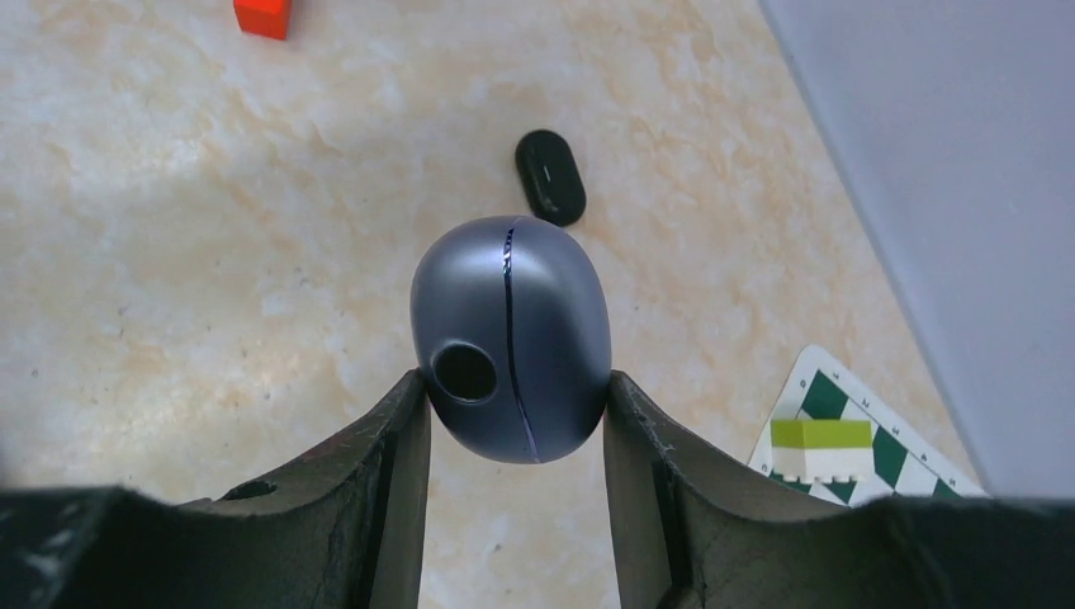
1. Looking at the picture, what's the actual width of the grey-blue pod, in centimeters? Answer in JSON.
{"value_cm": 4.5}
